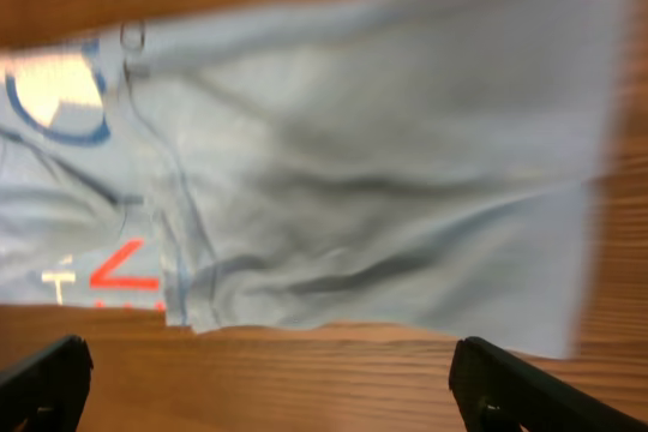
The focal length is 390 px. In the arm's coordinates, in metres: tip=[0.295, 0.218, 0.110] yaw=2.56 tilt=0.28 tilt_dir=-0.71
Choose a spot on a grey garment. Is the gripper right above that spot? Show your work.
Grey garment: at (373, 193)
Spot straight below the gripper: (336, 196)
Error right in the image ~ 0.019 m
Error up in the image ~ 0.003 m
Image right, in the arm's axes = (cos(yaw), sin(yaw)) = (cos(2.56), sin(2.56)) = (-0.836, 0.549)
Image up, in the arm's axes = (-sin(yaw), cos(yaw)) = (-0.549, -0.836)
Move = error right * image right + error up * image up = 0.019 * (-0.836, 0.549) + 0.003 * (-0.549, -0.836) = (-0.018, 0.008) m
Target = tip + move = (0.295, 0.218) + (-0.018, 0.008) = (0.277, 0.226) m
Distance to move = sqrt((-0.018)**2 + 0.008**2) = 0.01970 m
Lined up (within 0.02 m)? 0.01970 < 0.02, so yes
